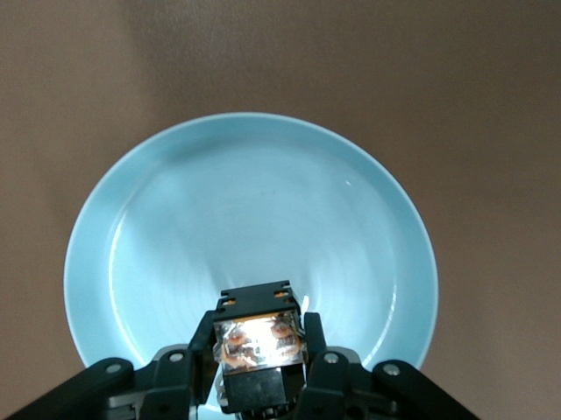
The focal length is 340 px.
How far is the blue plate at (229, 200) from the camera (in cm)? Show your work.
Real size ≈ 17.5 cm
Edge pixels: (70, 240), (429, 240)
Size in the image = 429 - 70 = 359 px
Distance from the camera = focal length * real size / size in the image = 340 * 17.5 / 359 = 16.6 cm
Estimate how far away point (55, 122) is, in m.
0.17
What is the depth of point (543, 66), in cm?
16.7
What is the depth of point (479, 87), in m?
0.17
